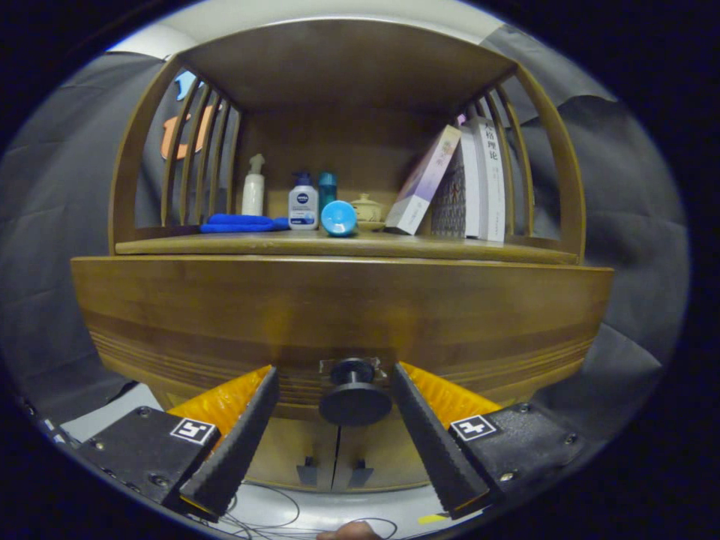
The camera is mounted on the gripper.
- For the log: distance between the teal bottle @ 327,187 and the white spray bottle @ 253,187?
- 15.5 centimetres
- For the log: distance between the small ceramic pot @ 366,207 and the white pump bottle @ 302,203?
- 13.1 centimetres
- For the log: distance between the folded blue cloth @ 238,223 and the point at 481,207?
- 40.7 centimetres
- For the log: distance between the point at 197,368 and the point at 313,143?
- 53.0 centimetres
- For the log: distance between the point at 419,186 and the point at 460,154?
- 12.4 centimetres
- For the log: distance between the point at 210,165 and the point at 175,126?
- 14.5 centimetres
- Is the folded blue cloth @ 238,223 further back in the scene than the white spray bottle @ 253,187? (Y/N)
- N
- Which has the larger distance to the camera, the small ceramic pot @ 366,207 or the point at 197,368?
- The small ceramic pot @ 366,207
